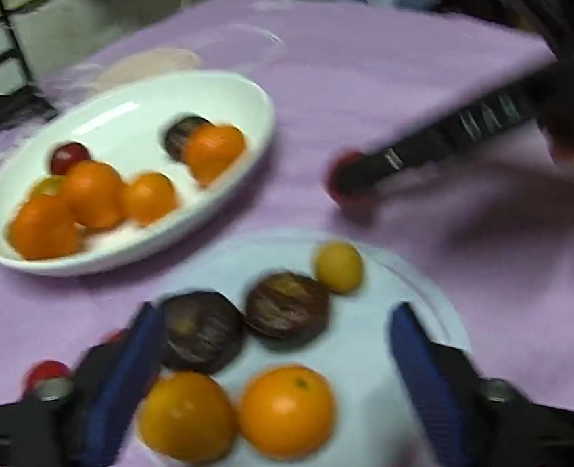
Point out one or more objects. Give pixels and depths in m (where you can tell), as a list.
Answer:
- bowl [126,176]
- oranges [247,417]: 0.137 m

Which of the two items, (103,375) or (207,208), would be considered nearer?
(103,375)

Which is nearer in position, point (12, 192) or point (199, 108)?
point (12, 192)

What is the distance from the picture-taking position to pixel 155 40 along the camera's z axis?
0.552 m

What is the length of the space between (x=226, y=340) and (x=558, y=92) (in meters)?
0.161

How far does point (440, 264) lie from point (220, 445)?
138 mm

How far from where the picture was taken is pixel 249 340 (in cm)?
19.5

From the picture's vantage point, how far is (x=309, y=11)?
538 mm

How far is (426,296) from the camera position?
19.5 centimetres

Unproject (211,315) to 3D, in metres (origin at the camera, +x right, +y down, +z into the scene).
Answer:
(-0.034, 0.038, 0.185)

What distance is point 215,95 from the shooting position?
35.8 centimetres

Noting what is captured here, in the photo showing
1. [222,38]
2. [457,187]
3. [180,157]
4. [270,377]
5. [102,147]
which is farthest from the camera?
[222,38]

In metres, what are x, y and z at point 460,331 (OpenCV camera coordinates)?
(0.080, 0.046, 0.177)

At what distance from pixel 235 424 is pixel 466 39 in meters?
0.443

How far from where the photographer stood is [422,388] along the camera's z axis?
0.087 metres

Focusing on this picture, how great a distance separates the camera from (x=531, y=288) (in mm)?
181

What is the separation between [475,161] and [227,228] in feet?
0.555

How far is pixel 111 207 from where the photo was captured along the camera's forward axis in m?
0.244
